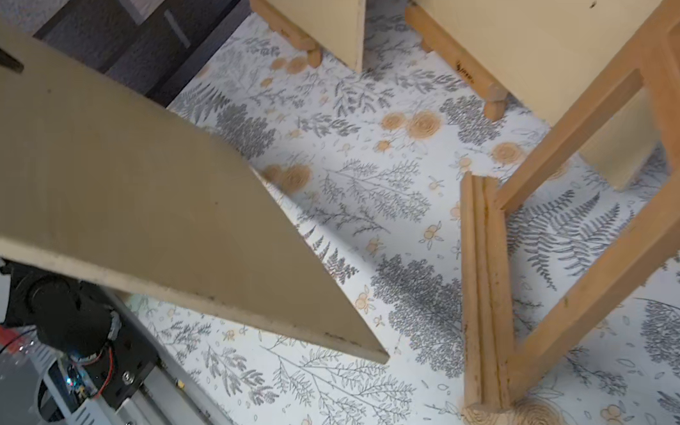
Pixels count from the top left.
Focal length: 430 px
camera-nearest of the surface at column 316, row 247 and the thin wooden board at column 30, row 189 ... the thin wooden board at column 30, row 189
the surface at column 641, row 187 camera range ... 40.4 centimeters
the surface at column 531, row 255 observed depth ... 40.2 centimeters
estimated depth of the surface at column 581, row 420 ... 32.2 centimeters
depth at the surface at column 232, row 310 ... 20.3 centimeters
